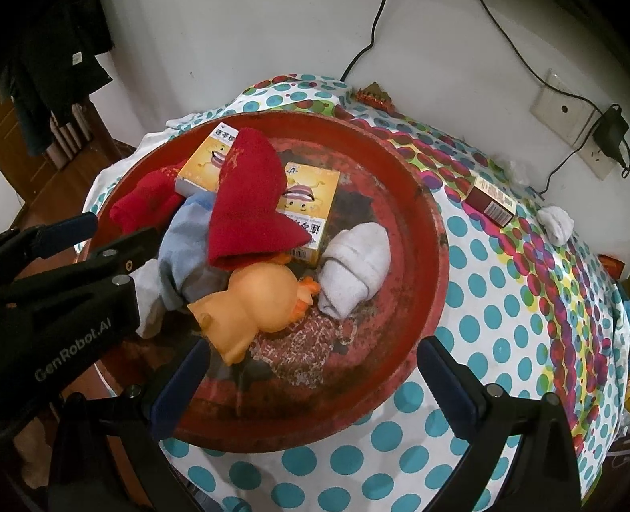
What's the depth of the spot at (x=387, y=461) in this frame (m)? Roughly 0.124 metres from the viewpoint.
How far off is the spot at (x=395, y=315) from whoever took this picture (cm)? That's 17.7 centimetres.
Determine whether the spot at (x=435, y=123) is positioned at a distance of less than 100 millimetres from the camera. no
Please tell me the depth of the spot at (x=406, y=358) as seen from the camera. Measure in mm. Depth: 127 millimetres.
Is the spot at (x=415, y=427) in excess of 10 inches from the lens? no
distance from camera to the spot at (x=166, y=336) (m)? Maybe 0.162 metres.
